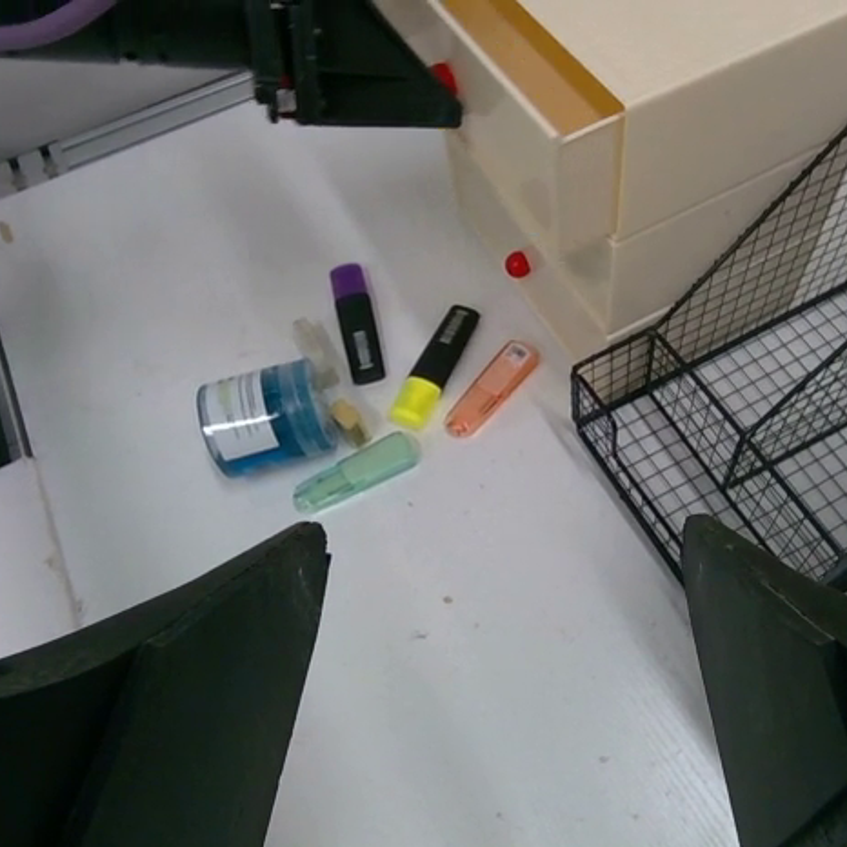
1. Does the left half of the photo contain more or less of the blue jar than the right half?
more
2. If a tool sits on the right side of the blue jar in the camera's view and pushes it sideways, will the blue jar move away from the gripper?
yes
